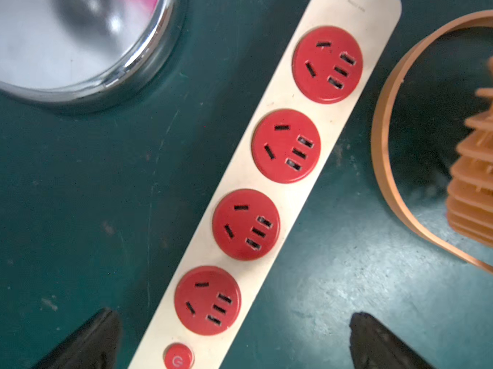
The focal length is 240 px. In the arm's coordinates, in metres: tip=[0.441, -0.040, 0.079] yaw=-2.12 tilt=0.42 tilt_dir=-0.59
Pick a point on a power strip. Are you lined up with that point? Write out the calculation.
Power strip: pixel (268, 185)
Where the gripper would land: (234, 284)
Error right in the image ≈ 0.018 m
Error up in the image ≈ 0.050 m
Image right, in the arm's axes = (cos(yaw), sin(yaw)) = (cos(-2.12), sin(-2.12)) = (-0.522, -0.853)
Image up, in the arm's axes = (-sin(yaw), cos(yaw)) = (0.853, -0.522)
Move = error right × image right + error up × image up = 0.018 × (-0.522, -0.853) + 0.050 × (0.853, -0.522) = (0.033, -0.041) m
Goal = tip + move = (0.441, -0.040) + (0.033, -0.041) = (0.474, -0.081) m
Distance to move = √(0.033² + (-0.041)²) = 0.053 m
Lined up (within 0.02 m)? 0.053 ≥ 0.02, so no
